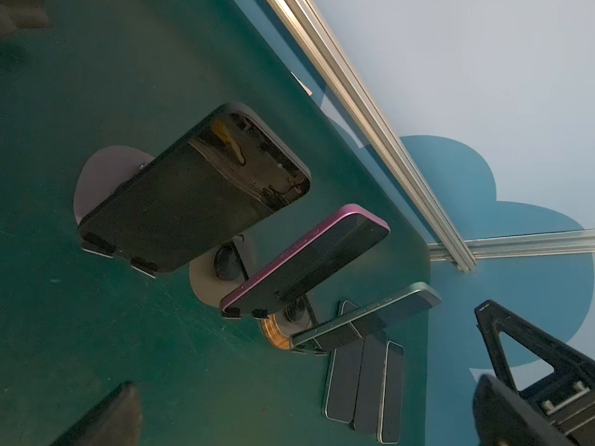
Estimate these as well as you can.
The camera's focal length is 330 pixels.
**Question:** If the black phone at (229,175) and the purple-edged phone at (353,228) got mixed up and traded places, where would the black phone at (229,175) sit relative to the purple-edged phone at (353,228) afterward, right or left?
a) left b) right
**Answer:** b)

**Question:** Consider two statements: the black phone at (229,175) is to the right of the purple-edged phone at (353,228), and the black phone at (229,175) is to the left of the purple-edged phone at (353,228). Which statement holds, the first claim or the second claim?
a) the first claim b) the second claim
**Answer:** b)

